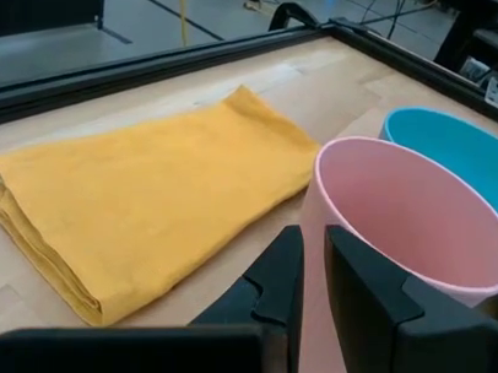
Is the cup located at x=405, y=232 left or right of the robot hand? Tell me briefly. Confirmed: right.
How far forward of the tool tip is the cup located at x=405, y=232, along the tool axis? Tell me briefly. About 6.9 cm.
